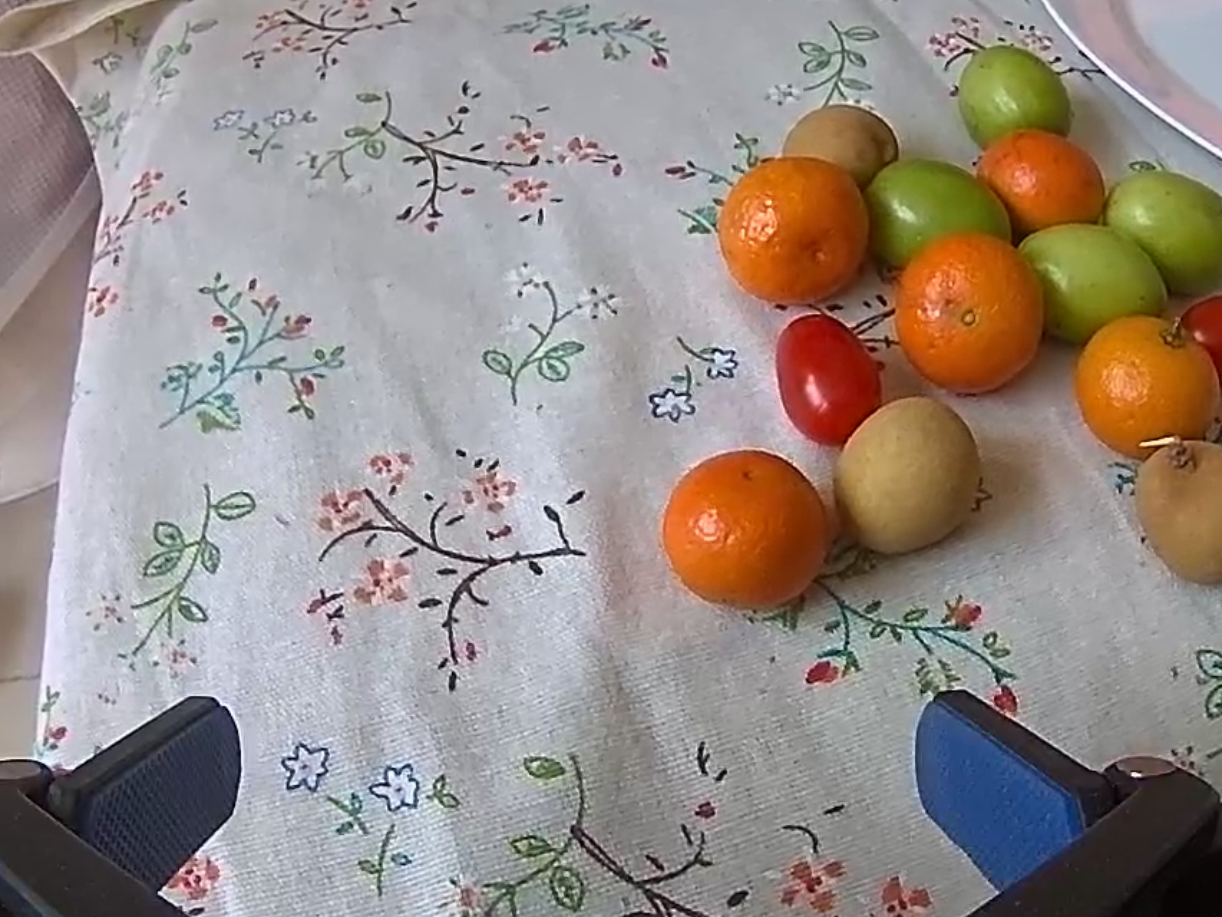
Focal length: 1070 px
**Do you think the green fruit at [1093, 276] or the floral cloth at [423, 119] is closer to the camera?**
the green fruit

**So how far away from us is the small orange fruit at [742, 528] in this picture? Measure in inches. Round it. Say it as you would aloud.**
seven inches

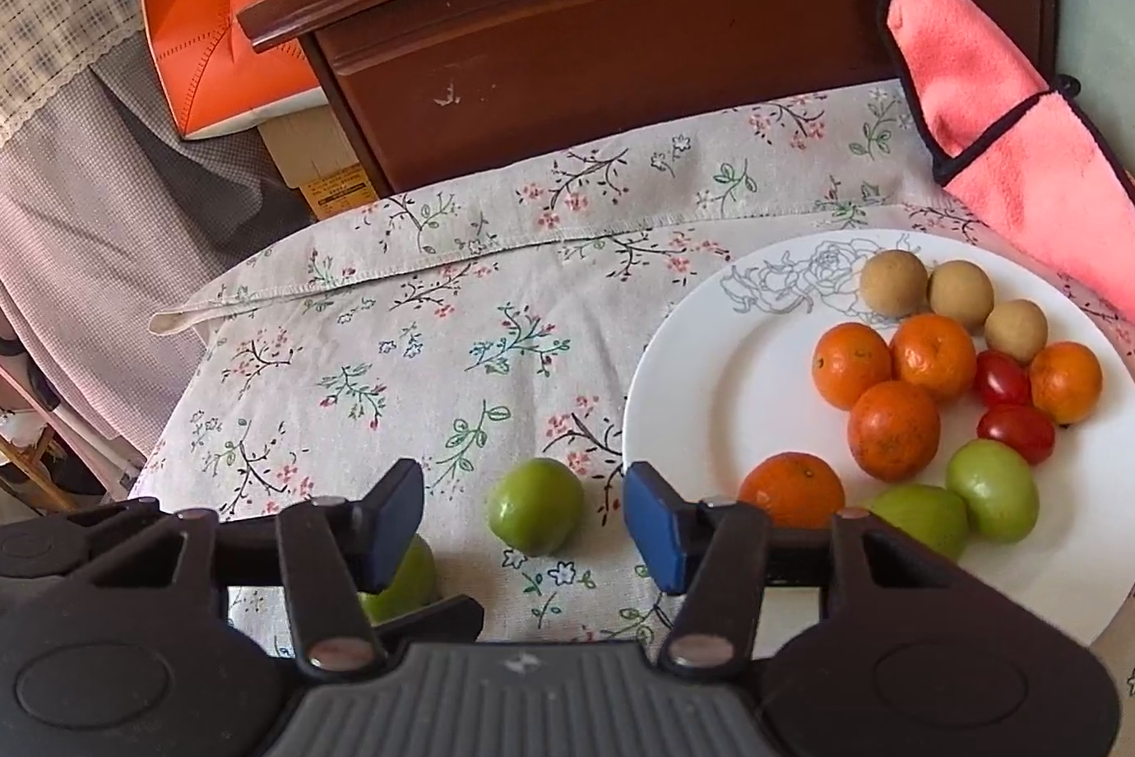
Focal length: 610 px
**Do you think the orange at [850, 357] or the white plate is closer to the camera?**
the orange

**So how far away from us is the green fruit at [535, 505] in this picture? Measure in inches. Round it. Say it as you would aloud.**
seven inches

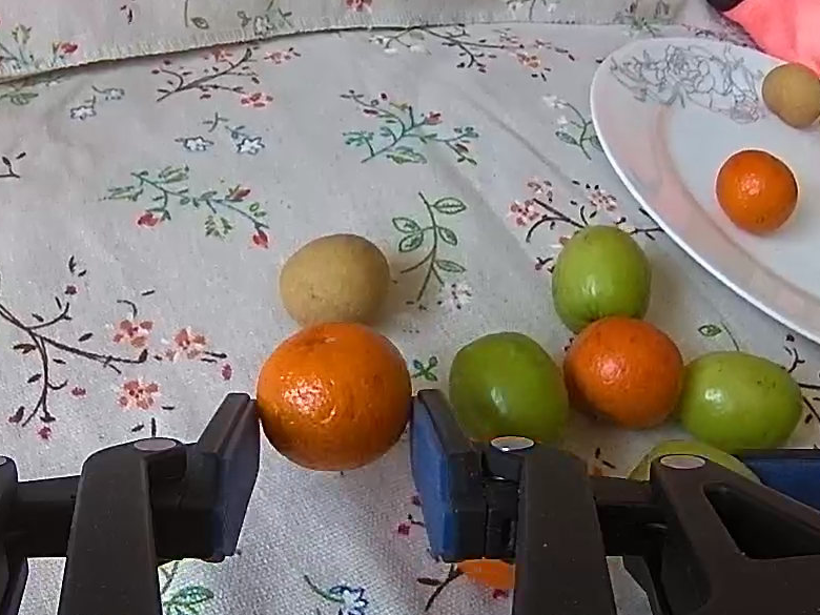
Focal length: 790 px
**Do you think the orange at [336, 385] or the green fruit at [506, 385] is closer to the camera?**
the orange

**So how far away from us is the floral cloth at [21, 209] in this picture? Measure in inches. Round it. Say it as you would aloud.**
nine inches

